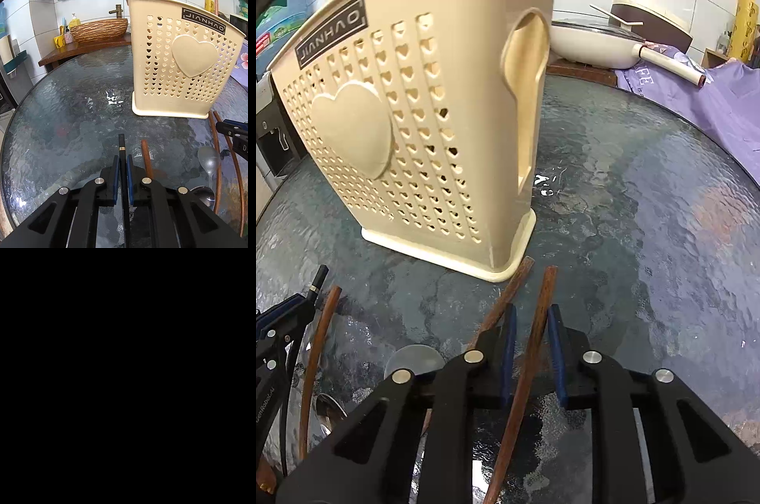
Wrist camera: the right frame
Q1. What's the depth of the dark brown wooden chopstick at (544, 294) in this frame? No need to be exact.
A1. Around 13 centimetres.

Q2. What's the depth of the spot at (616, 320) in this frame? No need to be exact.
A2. Around 13 centimetres.

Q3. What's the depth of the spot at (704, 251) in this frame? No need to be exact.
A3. Around 15 centimetres.

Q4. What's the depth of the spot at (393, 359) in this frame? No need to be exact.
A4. Around 12 centimetres.

